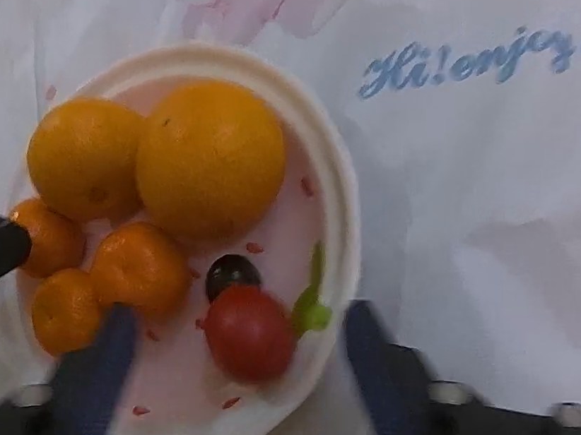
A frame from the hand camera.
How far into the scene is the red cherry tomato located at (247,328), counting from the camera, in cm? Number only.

13.7

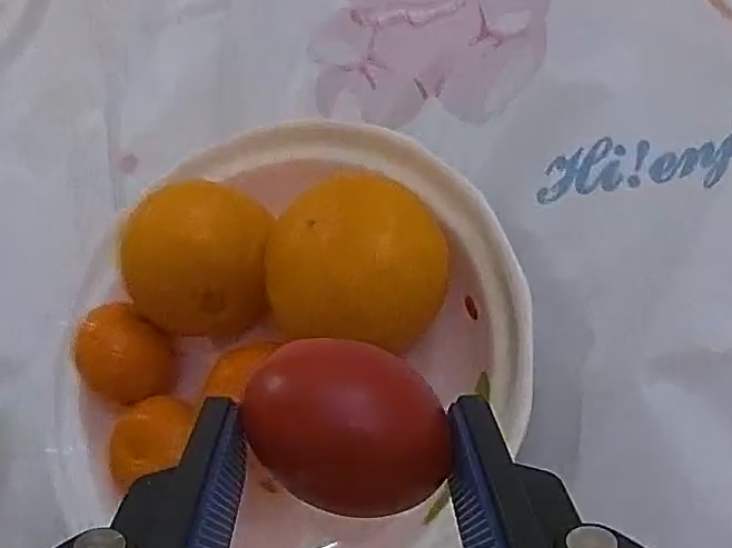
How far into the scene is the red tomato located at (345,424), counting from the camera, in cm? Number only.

10.7

